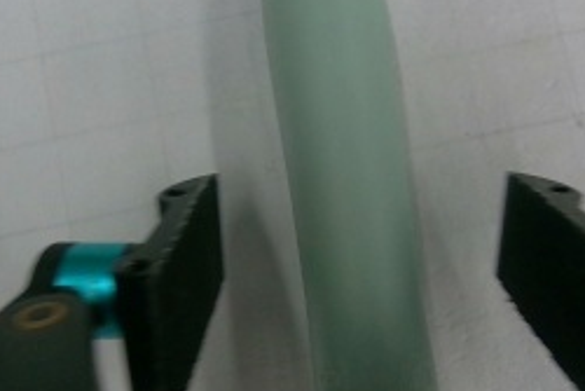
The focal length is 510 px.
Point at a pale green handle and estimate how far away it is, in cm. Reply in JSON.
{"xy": [328, 26], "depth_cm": 9.2}
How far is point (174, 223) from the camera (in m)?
0.076
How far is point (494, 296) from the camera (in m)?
0.111
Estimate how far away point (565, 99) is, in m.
0.115
